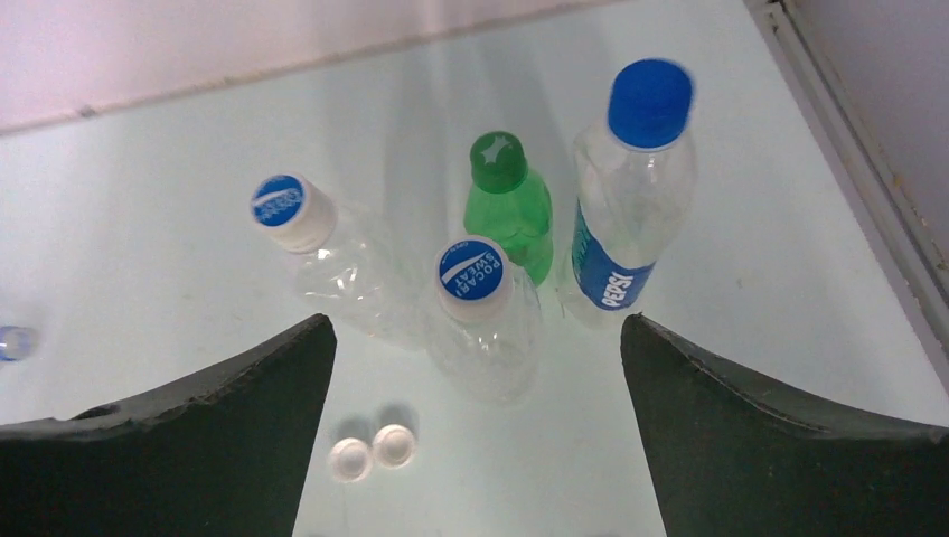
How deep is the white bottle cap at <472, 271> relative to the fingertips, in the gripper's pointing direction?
Estimated 4.2 cm.
